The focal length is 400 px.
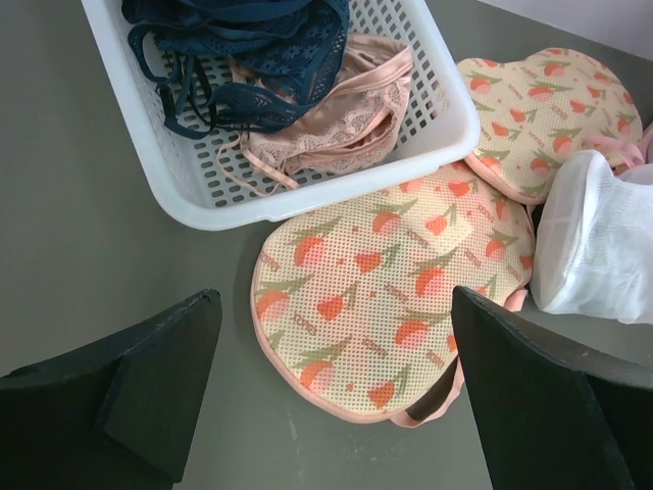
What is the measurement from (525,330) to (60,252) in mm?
335

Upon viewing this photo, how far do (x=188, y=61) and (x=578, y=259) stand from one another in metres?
0.354

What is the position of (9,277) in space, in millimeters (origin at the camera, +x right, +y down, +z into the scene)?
(-241, 24, 294)

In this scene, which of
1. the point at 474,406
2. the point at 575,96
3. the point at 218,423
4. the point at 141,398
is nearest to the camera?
the point at 141,398

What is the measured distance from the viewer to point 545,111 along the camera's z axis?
17.63 inches

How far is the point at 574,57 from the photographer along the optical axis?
0.506m

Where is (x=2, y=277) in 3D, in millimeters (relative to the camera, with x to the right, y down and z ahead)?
(-245, 23, 293)

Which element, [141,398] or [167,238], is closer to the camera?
[141,398]

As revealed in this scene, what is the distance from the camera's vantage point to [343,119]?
0.348m

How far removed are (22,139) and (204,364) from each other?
31.0cm

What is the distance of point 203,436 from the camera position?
1.002 ft

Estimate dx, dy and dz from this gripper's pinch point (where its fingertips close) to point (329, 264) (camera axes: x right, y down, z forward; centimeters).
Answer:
(-0.3, -0.3, 17.9)

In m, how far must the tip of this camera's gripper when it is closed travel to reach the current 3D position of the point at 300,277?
0.176

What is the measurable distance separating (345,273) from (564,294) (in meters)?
0.197

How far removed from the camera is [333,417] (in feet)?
1.111

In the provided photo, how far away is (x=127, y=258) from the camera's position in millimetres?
322

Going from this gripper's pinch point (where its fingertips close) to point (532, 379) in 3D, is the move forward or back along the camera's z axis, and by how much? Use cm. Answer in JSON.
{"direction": "back", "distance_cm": 6.2}

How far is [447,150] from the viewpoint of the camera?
0.316 metres

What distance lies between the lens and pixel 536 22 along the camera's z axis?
560 millimetres

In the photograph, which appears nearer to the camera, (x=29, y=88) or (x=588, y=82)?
(x=29, y=88)

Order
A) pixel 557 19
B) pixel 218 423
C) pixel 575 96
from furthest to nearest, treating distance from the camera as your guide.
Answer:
pixel 557 19, pixel 575 96, pixel 218 423

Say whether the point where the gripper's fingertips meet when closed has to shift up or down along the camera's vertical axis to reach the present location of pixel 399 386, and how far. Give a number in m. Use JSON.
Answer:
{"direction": "down", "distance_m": 0.091}

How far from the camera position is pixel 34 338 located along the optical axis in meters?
0.289

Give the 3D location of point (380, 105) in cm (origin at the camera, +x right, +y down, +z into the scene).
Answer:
(4.1, -11.8, 33.6)

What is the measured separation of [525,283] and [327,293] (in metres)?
0.208

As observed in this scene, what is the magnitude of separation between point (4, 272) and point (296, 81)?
0.269 meters

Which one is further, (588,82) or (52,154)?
(588,82)
